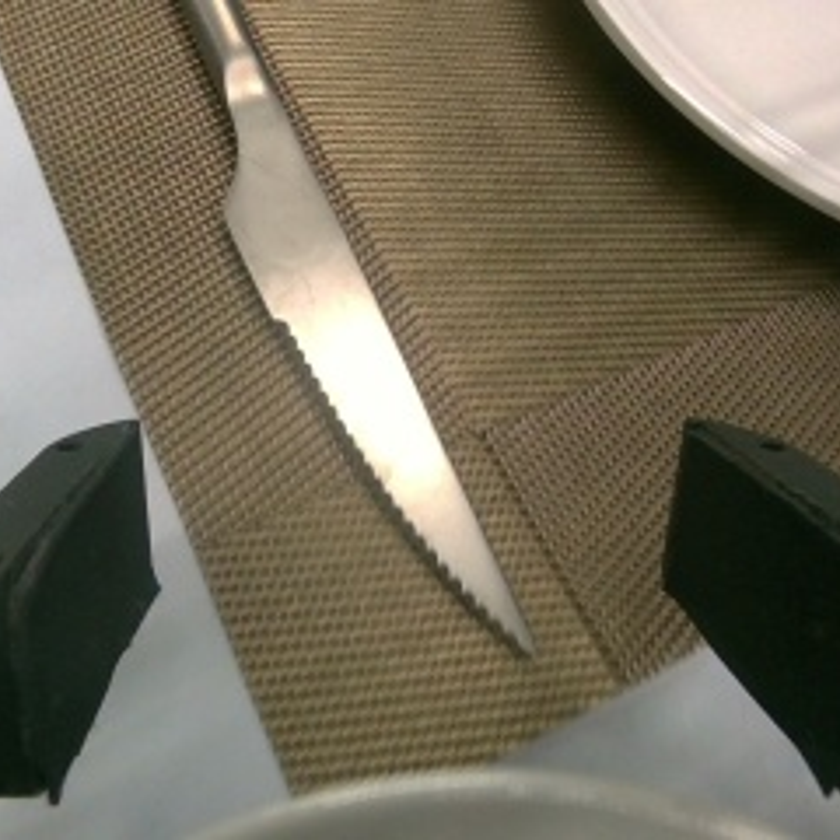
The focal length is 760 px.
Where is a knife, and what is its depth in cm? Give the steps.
Location: (362, 372)
Endpoints: (299, 356), (384, 315)
Apparent span = sqrt((384 - 299)**2 + (356 - 315)**2) = 94 px
True span ~ 1.8 cm
Distance = focal length * true span / apparent span = 760 * 1.8 / 94 = 14.6 cm
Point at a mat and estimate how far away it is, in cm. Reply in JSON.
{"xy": [572, 264], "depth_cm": 15.7}
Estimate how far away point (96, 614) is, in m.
0.081
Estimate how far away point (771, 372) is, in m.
0.154
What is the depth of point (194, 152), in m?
0.155
